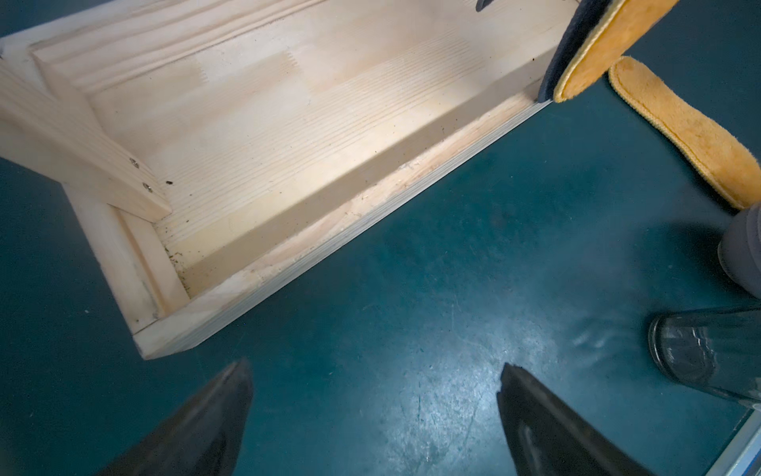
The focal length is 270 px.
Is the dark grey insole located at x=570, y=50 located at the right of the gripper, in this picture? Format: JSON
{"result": true}
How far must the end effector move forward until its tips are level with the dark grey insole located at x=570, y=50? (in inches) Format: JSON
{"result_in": 5.9}
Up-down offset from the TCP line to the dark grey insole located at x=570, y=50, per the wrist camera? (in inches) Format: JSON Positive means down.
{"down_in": -4.2}
